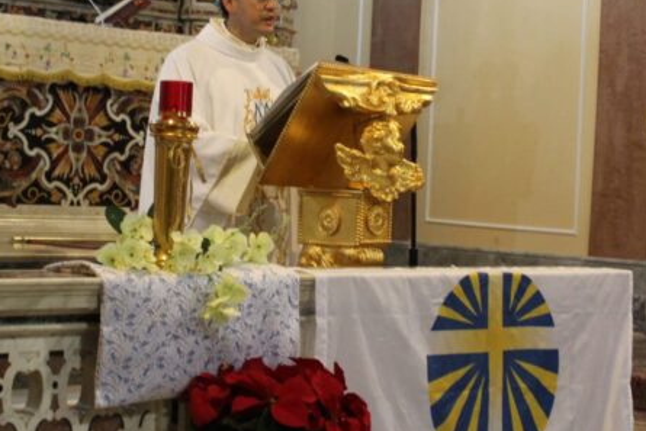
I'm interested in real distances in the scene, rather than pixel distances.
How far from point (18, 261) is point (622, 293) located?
273 centimetres

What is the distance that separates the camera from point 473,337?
4.02 m

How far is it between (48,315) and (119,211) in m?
0.33

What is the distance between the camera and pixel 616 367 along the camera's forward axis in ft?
14.6

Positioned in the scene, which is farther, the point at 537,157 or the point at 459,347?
the point at 537,157

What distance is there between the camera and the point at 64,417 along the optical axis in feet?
10.8

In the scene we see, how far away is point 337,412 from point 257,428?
19 cm

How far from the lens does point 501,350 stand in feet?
13.4

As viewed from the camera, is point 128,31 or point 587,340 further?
point 128,31

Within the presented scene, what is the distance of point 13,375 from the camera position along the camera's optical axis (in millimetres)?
3190

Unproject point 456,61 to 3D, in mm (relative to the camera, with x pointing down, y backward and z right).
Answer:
(-1077, -10245, 935)

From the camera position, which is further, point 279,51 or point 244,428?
point 279,51

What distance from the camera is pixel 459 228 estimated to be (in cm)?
1026

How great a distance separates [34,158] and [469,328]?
3.16 metres

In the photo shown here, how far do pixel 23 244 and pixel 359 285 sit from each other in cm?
261

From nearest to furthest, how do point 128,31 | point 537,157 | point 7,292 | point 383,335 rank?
point 7,292, point 383,335, point 128,31, point 537,157

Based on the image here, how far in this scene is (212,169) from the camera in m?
4.55

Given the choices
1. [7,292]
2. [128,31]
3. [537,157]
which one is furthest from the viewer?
[537,157]

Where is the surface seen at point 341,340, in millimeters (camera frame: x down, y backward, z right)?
(317, -3739, 48)

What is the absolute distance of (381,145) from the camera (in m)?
4.04

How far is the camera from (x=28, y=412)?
10.6ft

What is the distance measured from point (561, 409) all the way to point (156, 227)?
4.74 ft

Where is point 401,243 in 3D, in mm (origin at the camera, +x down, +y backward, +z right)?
(198, -10521, 563)
